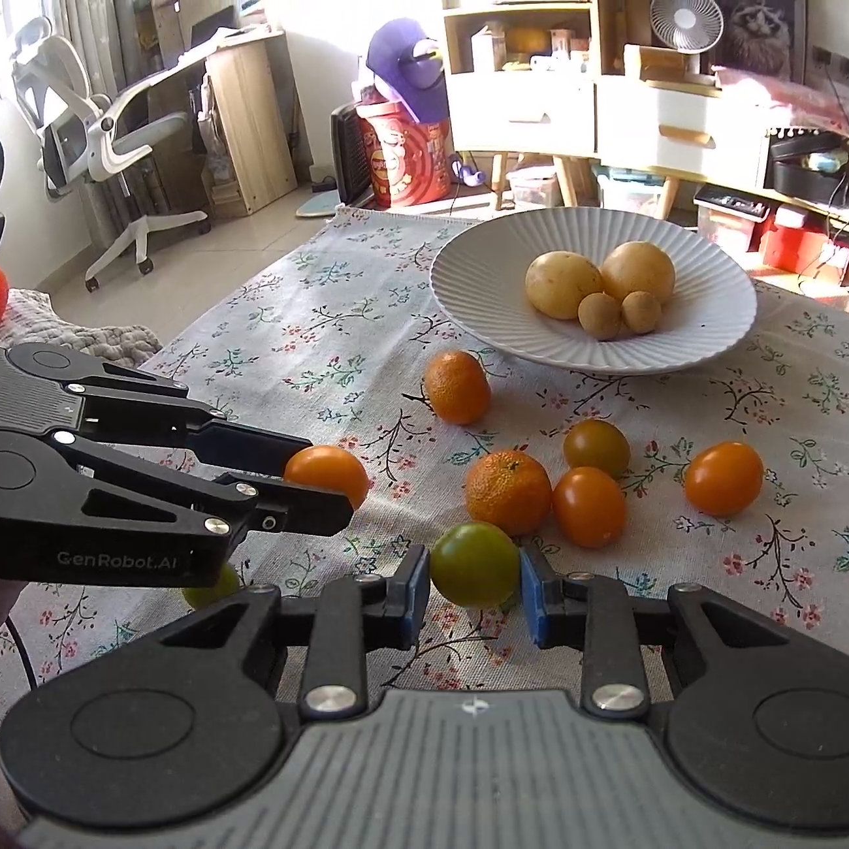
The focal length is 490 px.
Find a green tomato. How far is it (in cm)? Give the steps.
Pixel: (474, 565)
Edges: (475, 522), (475, 608)
Span in pixels = 608 - 522 = 86 px
True span ≈ 2.5 cm
Distance = focal length · true span / span in pixels = 490 · 2.5 / 86 = 14.2 cm
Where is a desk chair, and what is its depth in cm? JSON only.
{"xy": [105, 149], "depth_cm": 97.7}
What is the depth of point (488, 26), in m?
0.864
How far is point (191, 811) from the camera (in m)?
0.032
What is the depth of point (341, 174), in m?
1.250
